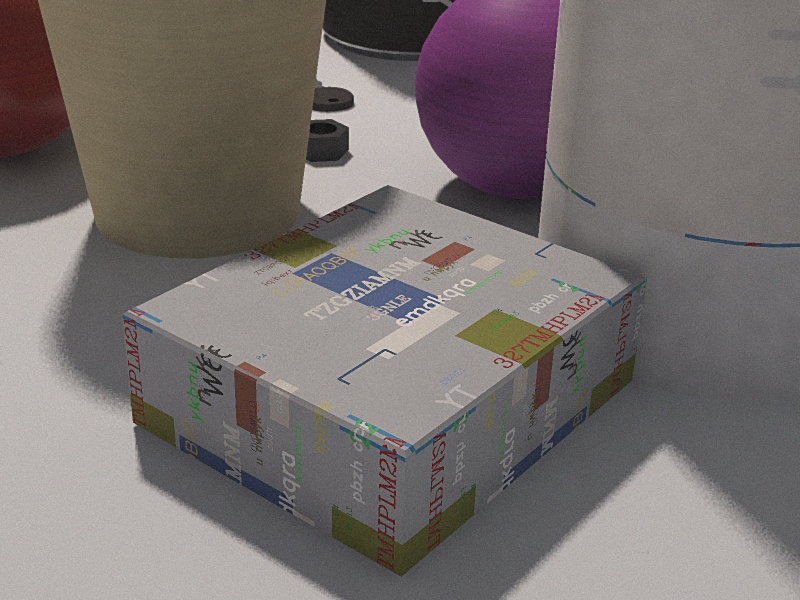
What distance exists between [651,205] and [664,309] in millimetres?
25

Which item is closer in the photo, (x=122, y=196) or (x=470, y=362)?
(x=470, y=362)

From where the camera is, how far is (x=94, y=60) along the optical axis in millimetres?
302

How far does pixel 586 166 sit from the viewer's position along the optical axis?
0.899 ft

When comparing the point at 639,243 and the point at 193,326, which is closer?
the point at 193,326

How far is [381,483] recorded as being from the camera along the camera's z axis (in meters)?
0.217

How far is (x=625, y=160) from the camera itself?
0.264 m

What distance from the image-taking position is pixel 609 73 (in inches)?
10.23

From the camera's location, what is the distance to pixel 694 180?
0.256 m

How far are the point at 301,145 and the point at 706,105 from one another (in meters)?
0.128

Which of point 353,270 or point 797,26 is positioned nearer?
point 797,26

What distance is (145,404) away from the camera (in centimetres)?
25.8

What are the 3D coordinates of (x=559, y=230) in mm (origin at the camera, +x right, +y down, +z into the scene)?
(39, -17, 291)

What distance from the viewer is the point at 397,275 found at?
10.51 inches

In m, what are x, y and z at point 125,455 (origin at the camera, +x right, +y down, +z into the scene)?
(-0.058, 0.033, 0.255)

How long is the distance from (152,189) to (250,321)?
3.44 inches

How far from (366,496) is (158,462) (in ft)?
0.180
